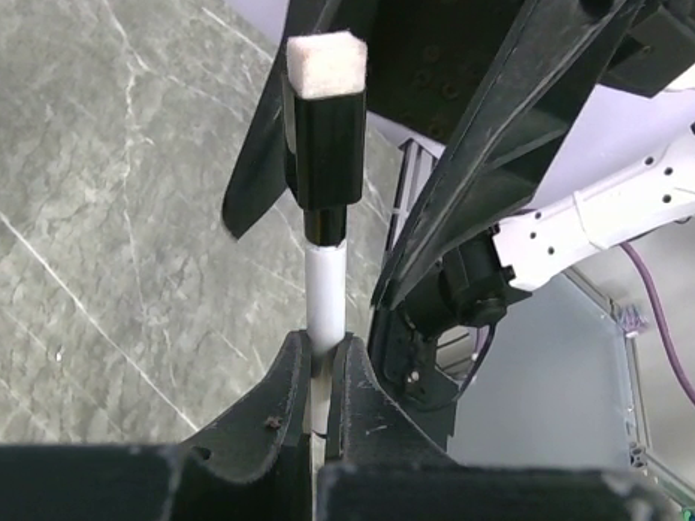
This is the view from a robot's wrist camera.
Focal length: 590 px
[INFO] depth at pixel <499, 430>: 683 mm.
[INFO] estimated 3D distance, pixel <499, 430> to pixel <461, 370>: 91 mm.
[INFO] distance from camera to pixel <283, 14>: 721 mm.
[INFO] pixel <461, 370> rearward offset from pixel <576, 227>: 160 mm.
